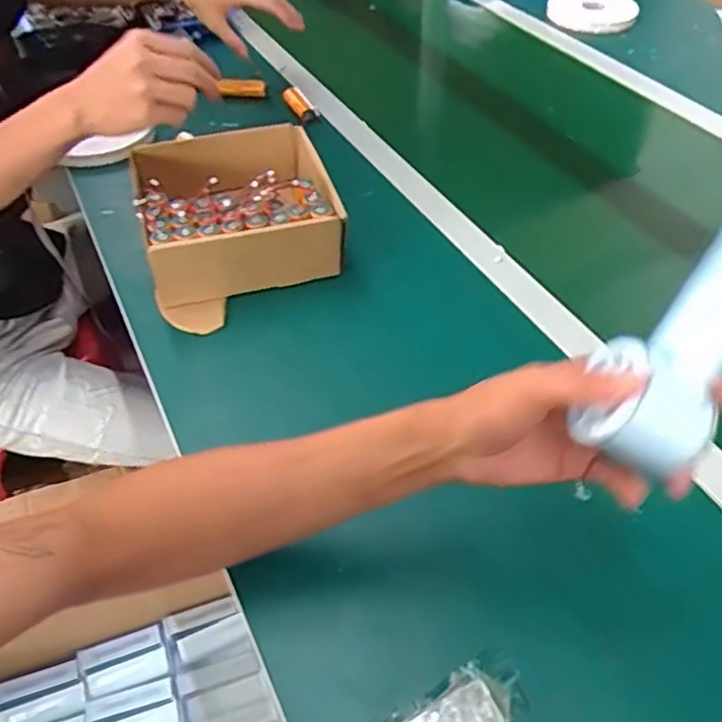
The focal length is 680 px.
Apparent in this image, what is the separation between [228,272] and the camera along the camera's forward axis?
0.657 m

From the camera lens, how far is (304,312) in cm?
74.0

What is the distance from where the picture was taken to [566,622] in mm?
512

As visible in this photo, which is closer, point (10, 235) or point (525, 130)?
point (10, 235)

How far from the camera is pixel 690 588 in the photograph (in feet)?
1.632

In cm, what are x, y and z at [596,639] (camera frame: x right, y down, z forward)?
(17.6, 20.9, 50.7)

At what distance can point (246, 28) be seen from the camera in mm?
1183

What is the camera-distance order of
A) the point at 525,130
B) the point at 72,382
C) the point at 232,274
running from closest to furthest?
the point at 232,274
the point at 72,382
the point at 525,130

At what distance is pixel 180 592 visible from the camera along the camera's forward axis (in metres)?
0.913

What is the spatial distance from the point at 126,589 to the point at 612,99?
72.45 inches

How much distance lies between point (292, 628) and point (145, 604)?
49.1 cm

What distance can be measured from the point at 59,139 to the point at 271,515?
439mm

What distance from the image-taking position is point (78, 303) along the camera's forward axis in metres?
1.043

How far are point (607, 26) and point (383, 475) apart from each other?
1084 millimetres

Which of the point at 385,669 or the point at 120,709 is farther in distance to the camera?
the point at 120,709

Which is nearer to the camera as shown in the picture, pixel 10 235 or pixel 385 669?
pixel 385 669

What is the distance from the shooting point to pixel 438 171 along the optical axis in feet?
6.251

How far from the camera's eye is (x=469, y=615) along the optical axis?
0.518m

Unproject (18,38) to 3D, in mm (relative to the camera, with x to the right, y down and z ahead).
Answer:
(-504, -474, 1011)

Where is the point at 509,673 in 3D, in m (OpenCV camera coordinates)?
(0.094, 0.198, 0.430)

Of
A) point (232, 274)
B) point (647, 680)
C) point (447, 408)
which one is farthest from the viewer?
point (232, 274)

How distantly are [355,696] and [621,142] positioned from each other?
1.865 m

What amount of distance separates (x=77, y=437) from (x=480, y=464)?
0.611m
